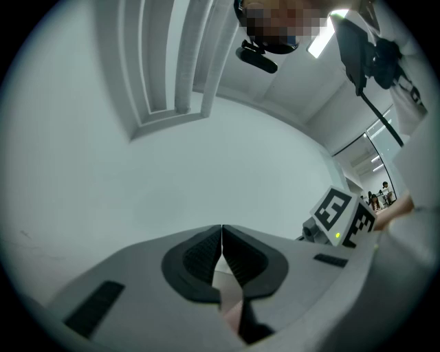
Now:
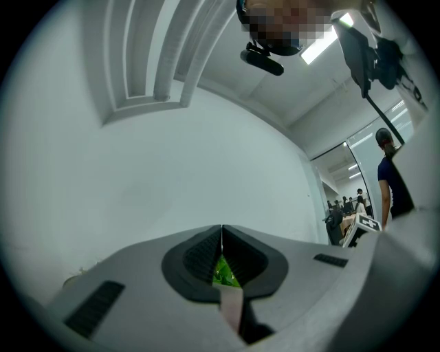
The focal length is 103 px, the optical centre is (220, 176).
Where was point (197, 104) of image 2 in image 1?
[217, 113]
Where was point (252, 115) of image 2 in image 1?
[270, 117]
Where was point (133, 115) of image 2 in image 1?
[159, 129]
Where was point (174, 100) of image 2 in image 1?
[195, 112]
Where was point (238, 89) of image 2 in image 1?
[252, 91]
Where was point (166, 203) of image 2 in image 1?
[200, 209]
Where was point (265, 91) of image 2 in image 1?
[278, 91]
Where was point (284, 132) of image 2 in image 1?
[303, 129]
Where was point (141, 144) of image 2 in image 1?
[171, 156]
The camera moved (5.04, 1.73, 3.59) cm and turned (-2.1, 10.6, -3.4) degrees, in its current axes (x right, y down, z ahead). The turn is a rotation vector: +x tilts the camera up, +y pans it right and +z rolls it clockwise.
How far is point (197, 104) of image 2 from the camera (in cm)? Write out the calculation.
Match in image 1: (217, 113)
Lens distortion: too large to triangulate
Depth by eye ≈ 83.3 cm
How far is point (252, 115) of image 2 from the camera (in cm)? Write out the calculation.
Match in image 1: (270, 117)
Lens distortion: too large to triangulate
Depth by eye ≈ 130.1 cm
